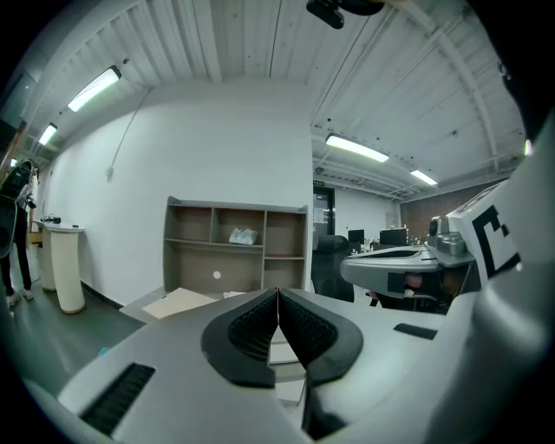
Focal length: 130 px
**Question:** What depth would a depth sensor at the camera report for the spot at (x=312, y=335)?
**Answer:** 6.5 cm

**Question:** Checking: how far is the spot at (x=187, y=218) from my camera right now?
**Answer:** 81.2 cm

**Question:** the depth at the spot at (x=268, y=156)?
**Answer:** 93.3 cm

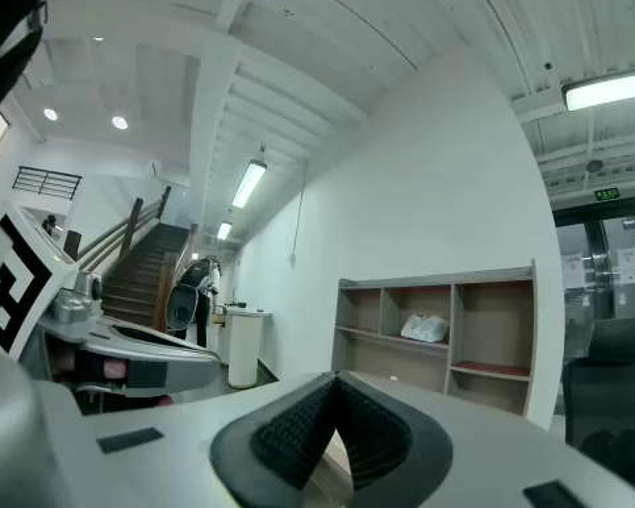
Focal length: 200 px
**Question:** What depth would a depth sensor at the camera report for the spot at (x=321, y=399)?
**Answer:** 8.2 cm

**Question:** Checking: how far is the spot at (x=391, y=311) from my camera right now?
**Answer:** 82.6 cm

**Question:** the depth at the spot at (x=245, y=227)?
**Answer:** 485.1 cm

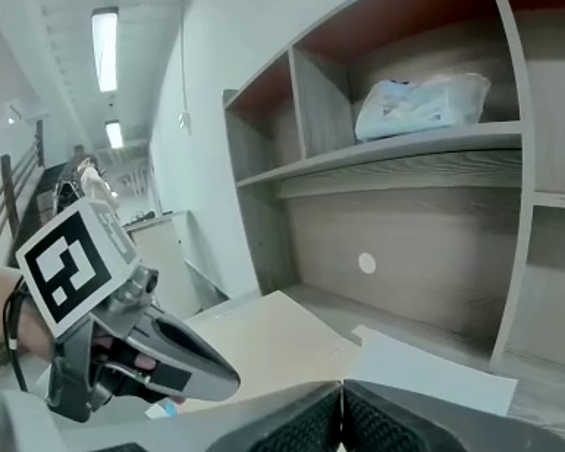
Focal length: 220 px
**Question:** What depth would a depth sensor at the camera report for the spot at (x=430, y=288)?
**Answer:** 34.9 cm

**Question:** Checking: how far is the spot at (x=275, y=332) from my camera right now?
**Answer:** 44.5 cm

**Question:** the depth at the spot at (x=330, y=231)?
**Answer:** 56.2 cm

